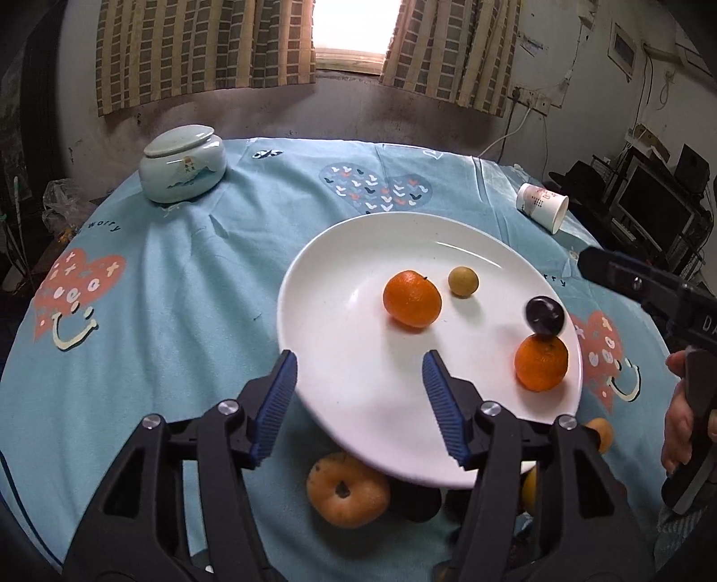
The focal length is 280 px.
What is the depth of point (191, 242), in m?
0.25
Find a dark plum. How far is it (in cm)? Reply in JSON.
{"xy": [545, 316], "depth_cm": 16.3}
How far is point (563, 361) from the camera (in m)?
0.16
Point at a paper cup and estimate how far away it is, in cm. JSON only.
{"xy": [541, 207], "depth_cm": 36.2}
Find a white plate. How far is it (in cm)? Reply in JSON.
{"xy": [359, 403], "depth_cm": 16.2}
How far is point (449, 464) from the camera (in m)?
0.13
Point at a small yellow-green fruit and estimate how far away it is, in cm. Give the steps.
Location: (463, 281)
Endpoints: (451, 270), (473, 293)
Span in the image = √((473 − 451)² + (293 − 270)²) = 32 px
Actual span ≈ 2.9 cm
Depth = focal length × actual span ÷ span in the image = 280 × 2.9 ÷ 32 = 25.4 cm
